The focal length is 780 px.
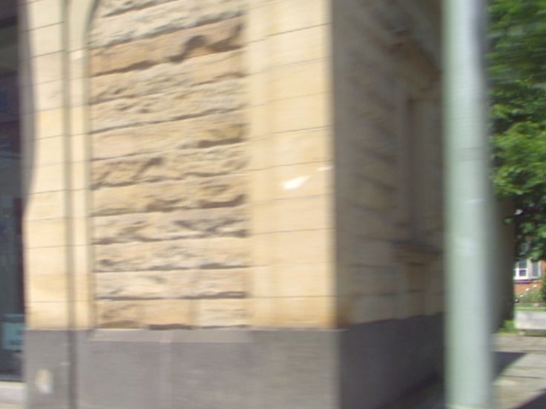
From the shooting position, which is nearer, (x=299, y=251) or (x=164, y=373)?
(x=299, y=251)

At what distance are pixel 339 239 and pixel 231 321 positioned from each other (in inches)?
41.1

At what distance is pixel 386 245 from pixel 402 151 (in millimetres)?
974

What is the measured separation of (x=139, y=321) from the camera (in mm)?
6434

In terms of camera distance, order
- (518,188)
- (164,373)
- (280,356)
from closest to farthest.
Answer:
(280,356), (164,373), (518,188)

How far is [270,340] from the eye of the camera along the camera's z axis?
5835mm

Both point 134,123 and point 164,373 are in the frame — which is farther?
point 134,123

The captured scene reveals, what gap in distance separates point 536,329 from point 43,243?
39.9 feet

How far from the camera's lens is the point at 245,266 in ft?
20.1

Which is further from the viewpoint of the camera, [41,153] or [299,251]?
[41,153]

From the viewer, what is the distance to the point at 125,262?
6552 mm

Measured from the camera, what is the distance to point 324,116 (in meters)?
5.88

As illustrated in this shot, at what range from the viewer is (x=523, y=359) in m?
11.6

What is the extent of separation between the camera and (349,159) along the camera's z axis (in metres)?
6.20

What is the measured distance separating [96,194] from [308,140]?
6.60ft

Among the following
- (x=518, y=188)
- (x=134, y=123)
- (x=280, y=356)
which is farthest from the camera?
(x=518, y=188)

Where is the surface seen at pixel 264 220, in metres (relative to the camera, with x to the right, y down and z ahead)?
(-0.07, 0.12, 6.06)

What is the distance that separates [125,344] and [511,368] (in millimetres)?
5825

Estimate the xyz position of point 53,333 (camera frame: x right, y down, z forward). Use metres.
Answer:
(-1.93, 1.07, 6.63)

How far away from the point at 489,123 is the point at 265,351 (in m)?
2.48

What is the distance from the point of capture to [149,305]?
21.1ft

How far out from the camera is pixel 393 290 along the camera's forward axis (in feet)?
24.3

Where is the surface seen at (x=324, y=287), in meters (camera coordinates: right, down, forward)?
(0.37, 0.59, 5.75)
